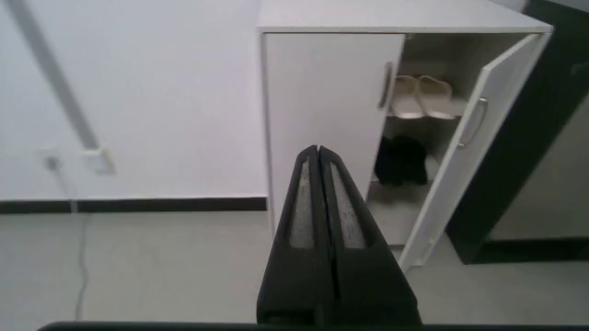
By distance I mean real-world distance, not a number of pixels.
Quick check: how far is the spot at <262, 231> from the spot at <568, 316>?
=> The actual distance between the spot at <262, 231> and the spot at <568, 316> is close to 90.4 cm.
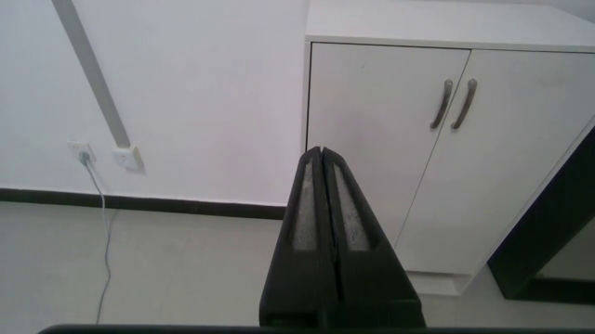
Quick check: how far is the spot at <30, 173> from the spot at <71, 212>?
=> The actual distance between the spot at <30, 173> and the spot at <71, 212> is close to 17.1 cm.
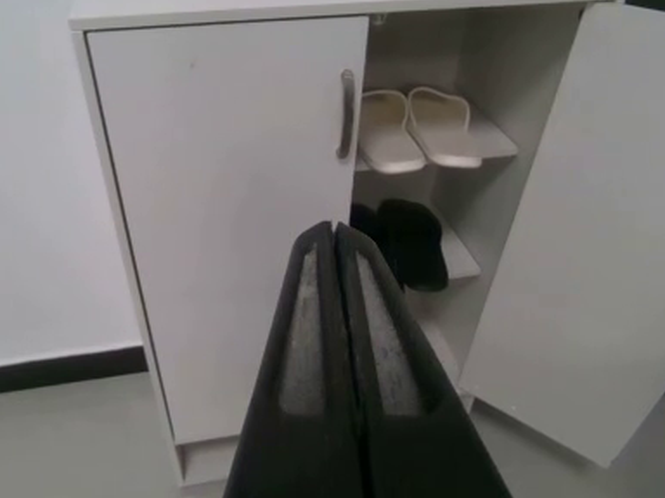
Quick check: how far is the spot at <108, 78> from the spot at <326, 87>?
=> The actual distance between the spot at <108, 78> and the spot at <326, 87> is close to 17.0 cm.
